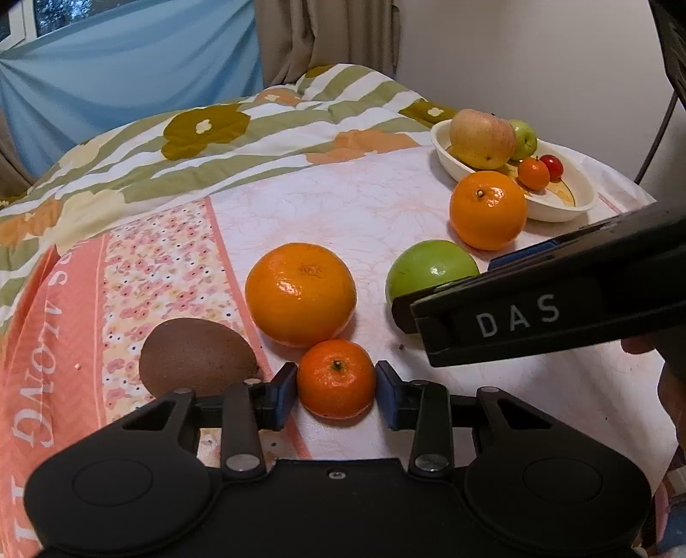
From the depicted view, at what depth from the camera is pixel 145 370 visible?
135 mm

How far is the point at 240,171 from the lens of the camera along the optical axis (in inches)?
25.23

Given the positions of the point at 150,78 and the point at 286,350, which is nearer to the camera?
the point at 286,350

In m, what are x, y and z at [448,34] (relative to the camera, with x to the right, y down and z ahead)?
(0.435, -1.035, 0.879)

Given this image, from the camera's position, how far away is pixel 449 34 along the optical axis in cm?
87.6

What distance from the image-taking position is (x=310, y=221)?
248 mm

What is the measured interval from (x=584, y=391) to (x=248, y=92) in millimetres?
1560

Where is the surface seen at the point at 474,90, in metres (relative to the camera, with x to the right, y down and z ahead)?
(0.523, -0.796, 0.954)

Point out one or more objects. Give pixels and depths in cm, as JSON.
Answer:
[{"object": "small mandarin", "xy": [337, 378], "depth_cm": 13.2}, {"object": "bowl", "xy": [562, 208], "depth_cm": 21.7}, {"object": "small mandarin-like fruit", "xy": [533, 172], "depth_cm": 26.8}, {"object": "small green apple", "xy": [524, 137], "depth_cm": 29.4}, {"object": "pink cloth", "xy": [352, 206], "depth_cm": 26.3}, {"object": "large red-yellow apple", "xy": [482, 137], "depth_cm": 26.2}]

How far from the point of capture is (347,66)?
0.95 meters

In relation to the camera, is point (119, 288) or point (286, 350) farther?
point (119, 288)

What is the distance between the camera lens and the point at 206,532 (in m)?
0.04

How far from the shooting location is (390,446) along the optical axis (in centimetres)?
14.3

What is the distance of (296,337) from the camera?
15.4 centimetres

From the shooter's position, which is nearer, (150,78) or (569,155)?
(569,155)

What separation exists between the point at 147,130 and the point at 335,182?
848 millimetres

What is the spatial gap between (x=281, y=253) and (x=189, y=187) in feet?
1.90

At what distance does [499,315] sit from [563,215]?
0.766 ft
